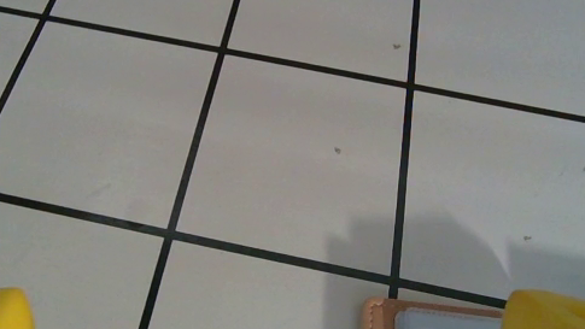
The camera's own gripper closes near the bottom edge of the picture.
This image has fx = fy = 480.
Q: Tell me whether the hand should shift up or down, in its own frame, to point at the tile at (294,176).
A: Down
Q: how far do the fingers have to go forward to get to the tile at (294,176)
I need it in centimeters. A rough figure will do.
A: 12 cm
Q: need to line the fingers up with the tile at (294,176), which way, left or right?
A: Right
